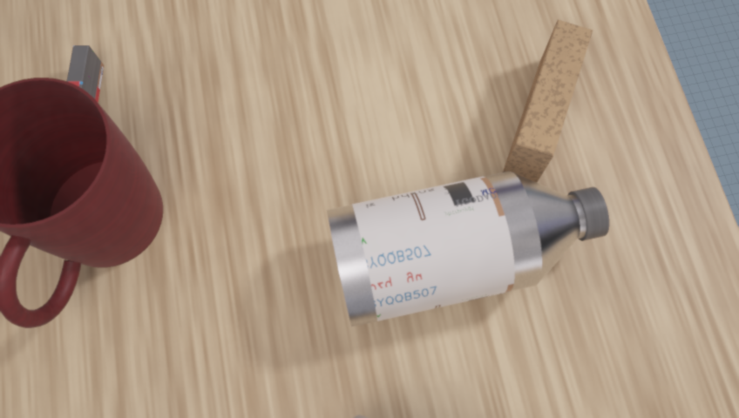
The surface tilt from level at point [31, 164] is 86°.
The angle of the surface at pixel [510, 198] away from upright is 74°.
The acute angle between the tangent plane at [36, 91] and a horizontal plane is 90°.
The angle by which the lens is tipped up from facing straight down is 19°.
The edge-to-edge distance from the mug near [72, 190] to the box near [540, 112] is 22cm.
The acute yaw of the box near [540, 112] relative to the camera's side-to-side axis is 69°.
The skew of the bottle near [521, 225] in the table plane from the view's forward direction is 80°.
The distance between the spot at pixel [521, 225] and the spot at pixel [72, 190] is 28cm.
